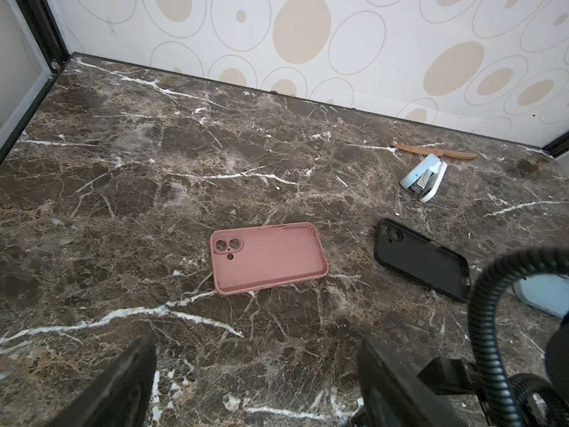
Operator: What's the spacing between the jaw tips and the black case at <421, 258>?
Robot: 36.4 centimeters in a straight line.
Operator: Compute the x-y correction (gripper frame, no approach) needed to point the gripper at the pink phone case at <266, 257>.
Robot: The alignment correction needed for the pink phone case at <266, 257> in the gripper's frame is 1.7 centimeters to the right and 9.9 centimeters down.
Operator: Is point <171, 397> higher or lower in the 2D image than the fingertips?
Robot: Point <171, 397> is lower in the 2D image.
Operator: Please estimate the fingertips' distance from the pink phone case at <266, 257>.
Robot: Around 21.7 centimeters to the pink phone case at <266, 257>.
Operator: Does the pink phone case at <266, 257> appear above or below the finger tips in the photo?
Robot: The pink phone case at <266, 257> appears above the finger tips in the photo.
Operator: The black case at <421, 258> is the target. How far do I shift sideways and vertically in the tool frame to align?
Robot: To center the black case at <421, 258> on the tool axis, the gripper moves 25.2 centimeters to the right and 13.1 centimeters down.
